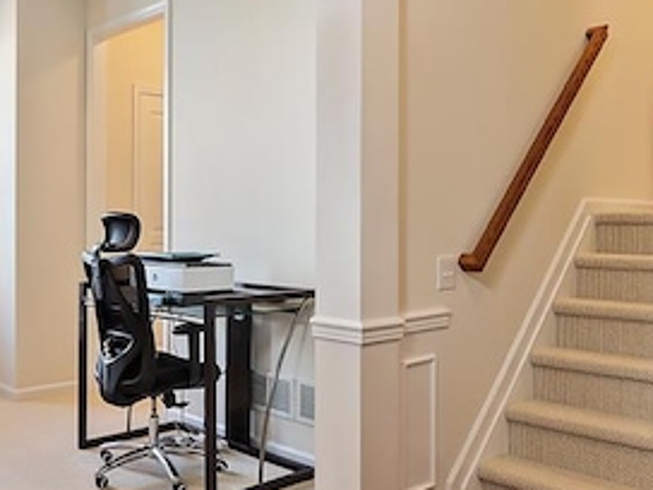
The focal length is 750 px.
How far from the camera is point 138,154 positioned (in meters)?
5.41

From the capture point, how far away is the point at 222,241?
160 inches

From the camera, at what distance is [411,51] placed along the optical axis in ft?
8.89

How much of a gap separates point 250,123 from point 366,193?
5.10ft

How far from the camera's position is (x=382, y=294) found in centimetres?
258

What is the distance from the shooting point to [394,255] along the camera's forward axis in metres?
2.64

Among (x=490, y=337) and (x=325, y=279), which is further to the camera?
(x=490, y=337)

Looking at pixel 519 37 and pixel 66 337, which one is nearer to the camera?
pixel 519 37

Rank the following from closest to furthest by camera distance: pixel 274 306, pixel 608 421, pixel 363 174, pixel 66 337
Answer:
pixel 363 174 → pixel 608 421 → pixel 274 306 → pixel 66 337

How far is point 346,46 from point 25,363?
333 centimetres

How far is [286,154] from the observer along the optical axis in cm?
372

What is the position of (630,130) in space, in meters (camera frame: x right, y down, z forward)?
(1.46, -0.57, 3.93)

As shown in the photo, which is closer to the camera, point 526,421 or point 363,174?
point 363,174

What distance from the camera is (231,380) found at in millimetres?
3768

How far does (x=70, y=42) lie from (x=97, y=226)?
130 cm

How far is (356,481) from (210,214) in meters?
2.02

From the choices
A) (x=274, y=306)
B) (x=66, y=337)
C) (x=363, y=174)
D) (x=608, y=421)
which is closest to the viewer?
(x=363, y=174)

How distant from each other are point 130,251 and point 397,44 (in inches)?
66.4

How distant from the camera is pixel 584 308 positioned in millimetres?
3369

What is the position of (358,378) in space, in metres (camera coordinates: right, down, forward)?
(0.09, 0.44, 2.51)

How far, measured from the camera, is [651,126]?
407cm

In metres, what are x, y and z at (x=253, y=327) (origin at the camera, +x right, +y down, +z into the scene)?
(-0.40, 0.43, 3.87)

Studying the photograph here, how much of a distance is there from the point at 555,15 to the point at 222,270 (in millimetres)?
1853
